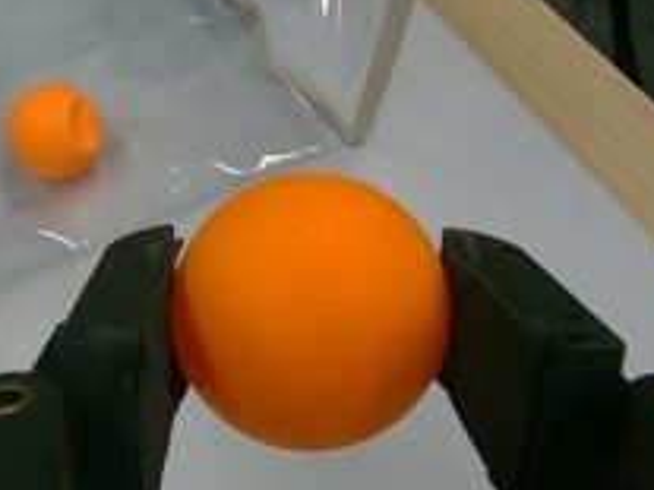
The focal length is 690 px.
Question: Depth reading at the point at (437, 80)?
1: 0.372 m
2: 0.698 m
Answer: 1

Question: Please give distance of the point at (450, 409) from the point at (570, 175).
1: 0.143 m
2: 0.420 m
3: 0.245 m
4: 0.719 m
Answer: 1

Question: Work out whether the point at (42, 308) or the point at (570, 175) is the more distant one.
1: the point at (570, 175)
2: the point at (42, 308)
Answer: 1

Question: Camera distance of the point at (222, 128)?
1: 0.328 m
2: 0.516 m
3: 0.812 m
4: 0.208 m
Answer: 1

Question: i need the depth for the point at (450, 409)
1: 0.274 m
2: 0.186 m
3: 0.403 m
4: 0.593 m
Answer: 1

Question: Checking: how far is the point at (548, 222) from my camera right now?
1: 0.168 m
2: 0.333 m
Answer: 2

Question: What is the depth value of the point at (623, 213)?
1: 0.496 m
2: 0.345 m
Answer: 2

